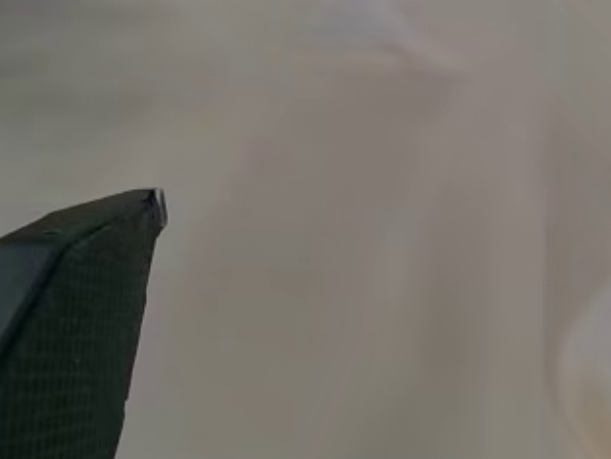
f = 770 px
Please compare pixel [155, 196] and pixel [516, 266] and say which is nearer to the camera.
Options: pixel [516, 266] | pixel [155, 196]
pixel [155, 196]
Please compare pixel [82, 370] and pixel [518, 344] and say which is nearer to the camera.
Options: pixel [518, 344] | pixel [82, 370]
pixel [82, 370]
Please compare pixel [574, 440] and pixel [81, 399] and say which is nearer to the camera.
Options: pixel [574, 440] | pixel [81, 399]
pixel [81, 399]
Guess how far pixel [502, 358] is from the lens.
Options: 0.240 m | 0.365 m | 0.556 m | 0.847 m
0.240 m
